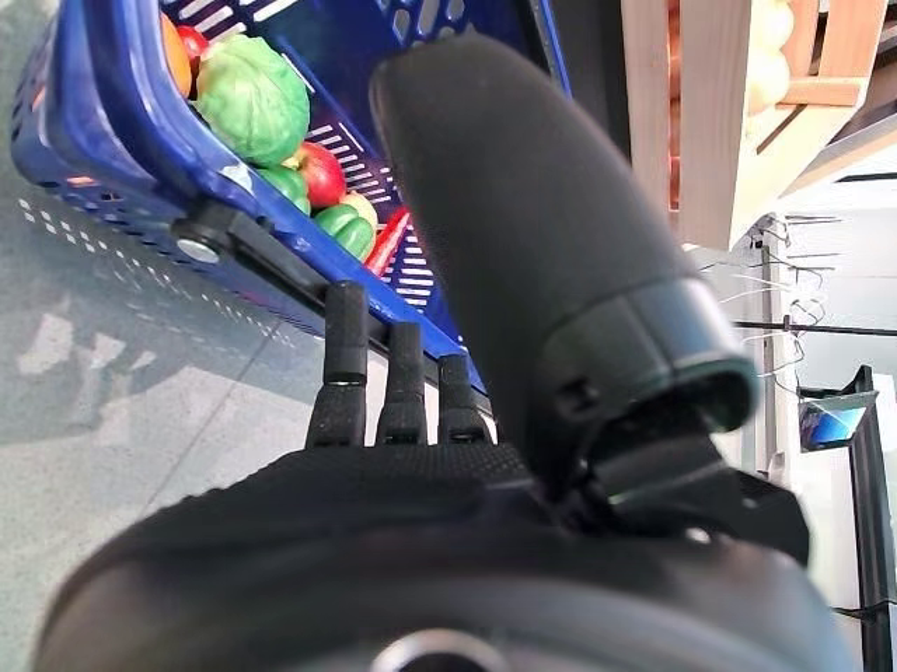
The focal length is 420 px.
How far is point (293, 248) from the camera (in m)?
0.156
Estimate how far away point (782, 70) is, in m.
0.590
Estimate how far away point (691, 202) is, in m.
0.500
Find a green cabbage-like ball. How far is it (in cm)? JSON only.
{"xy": [250, 94], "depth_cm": 34.6}
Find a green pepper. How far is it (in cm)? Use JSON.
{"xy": [344, 224], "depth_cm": 47.8}
